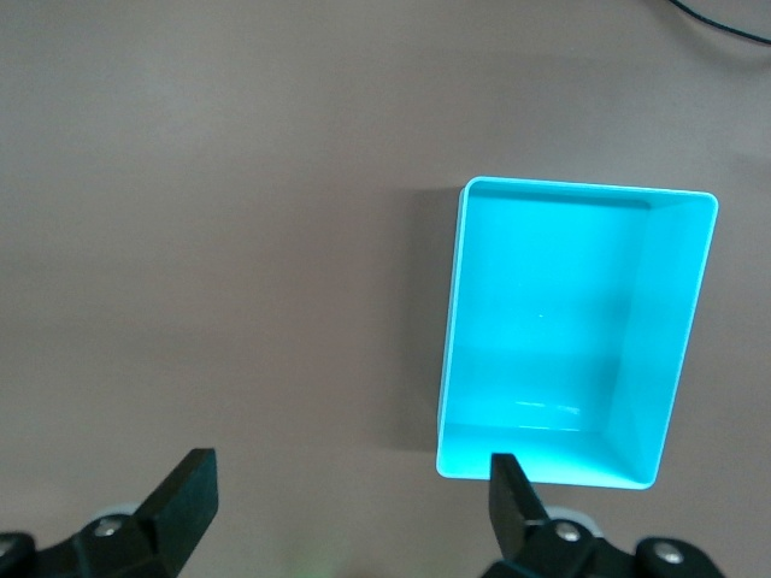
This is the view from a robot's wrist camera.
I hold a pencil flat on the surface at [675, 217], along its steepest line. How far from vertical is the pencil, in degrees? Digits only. 2
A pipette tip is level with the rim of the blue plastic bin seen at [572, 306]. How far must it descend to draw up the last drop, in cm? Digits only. 10
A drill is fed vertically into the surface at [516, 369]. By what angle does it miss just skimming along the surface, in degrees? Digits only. 90
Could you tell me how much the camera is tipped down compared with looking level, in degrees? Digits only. 77
